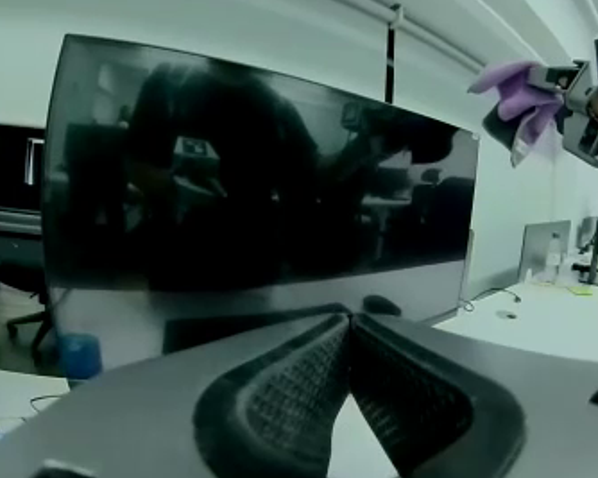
the spot at pixel column 396, row 187 camera range (inches): 15
the spot at pixel column 428, row 289 camera range (inches): 18
the cloth at pixel column 514, row 101 range from camera (inches): 11
depth at the spot at pixel column 539, row 228 (inches): 36
farther of the spot at pixel column 489, row 330 and the spot at pixel column 548, row 101: spot at pixel column 489, row 330
measured depth of the spot at pixel column 469, row 310 (inches): 30
